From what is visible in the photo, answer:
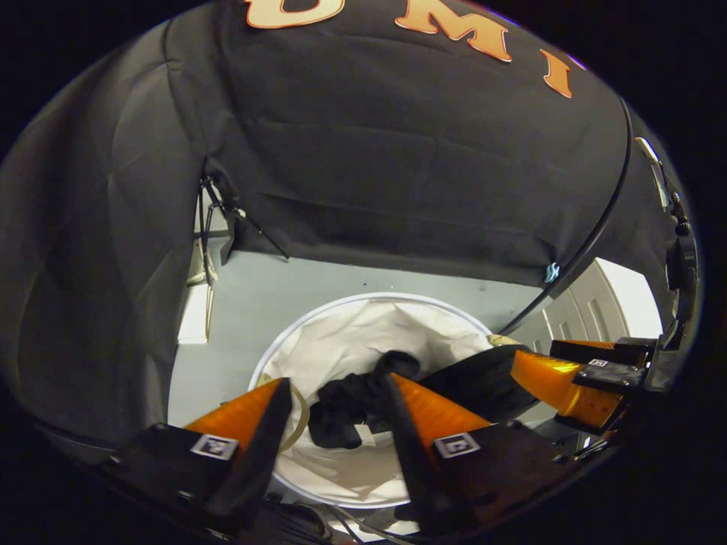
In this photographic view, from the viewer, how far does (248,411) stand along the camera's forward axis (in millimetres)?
91

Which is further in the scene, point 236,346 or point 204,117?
point 236,346

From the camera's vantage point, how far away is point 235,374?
0.72m

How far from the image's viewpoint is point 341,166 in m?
0.68

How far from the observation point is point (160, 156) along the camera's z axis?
41.6 cm

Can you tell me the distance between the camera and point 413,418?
0.315ft

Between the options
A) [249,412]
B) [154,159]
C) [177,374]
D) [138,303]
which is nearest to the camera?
[249,412]

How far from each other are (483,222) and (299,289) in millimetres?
776

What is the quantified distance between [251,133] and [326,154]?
0.25m

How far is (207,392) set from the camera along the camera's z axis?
662 mm

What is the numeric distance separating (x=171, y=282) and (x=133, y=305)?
0.667ft

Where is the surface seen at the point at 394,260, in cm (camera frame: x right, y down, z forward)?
(13.6, -5.7, 102.9)

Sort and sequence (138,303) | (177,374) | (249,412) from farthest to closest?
(177,374), (138,303), (249,412)

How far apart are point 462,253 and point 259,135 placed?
0.89m

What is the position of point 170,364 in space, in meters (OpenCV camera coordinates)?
(-0.770, 0.433, 0.682)

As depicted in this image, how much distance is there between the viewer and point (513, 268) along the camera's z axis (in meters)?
0.89

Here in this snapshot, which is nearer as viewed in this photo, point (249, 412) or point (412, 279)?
point (249, 412)

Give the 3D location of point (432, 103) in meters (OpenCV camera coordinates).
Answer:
(0.206, -0.511, 0.477)

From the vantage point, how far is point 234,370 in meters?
0.73

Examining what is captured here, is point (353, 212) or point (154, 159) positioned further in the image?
point (353, 212)

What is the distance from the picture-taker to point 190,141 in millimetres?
477

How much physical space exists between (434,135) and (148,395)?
1394mm

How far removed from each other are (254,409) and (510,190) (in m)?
0.87
